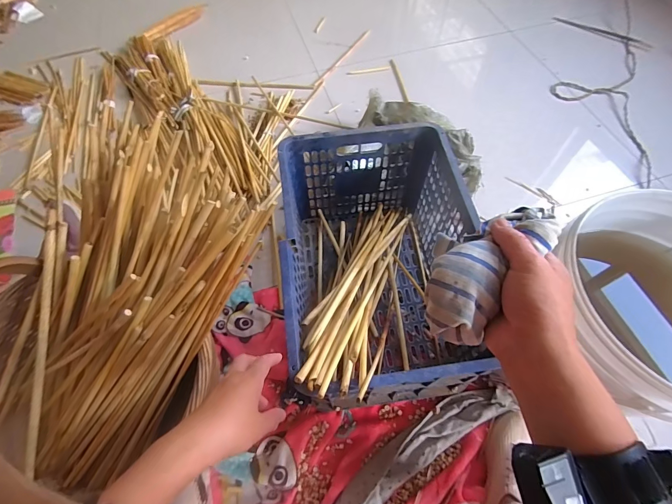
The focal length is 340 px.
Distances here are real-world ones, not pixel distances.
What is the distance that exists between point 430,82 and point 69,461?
145.0 cm

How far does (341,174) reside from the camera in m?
0.79

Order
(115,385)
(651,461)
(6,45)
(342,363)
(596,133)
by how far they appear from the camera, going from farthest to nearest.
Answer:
(6,45), (596,133), (115,385), (342,363), (651,461)

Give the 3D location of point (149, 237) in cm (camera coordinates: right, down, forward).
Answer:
(-28.1, -2.1, 51.8)

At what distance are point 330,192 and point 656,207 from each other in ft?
1.96

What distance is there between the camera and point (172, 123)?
111.8 cm

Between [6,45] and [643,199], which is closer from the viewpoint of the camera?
[643,199]

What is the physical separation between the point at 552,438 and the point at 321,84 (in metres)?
1.24

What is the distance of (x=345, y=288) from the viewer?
625 mm

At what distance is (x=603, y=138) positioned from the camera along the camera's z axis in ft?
3.52

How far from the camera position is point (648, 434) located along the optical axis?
689 mm

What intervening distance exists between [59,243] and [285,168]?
380 millimetres

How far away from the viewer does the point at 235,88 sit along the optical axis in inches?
48.71

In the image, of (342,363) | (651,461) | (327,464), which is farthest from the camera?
(327,464)

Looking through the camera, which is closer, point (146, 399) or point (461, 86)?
point (146, 399)

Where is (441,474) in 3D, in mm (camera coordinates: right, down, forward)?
(192, 403, 625)

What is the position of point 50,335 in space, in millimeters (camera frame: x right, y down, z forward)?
(-464, 136, 558)

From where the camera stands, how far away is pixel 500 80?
1.24 m

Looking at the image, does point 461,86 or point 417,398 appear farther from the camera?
point 461,86

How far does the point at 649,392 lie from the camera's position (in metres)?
0.39

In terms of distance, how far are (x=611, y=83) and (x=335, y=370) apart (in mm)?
1397

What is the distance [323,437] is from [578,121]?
1.21 m

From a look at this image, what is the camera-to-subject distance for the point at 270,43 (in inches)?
53.85
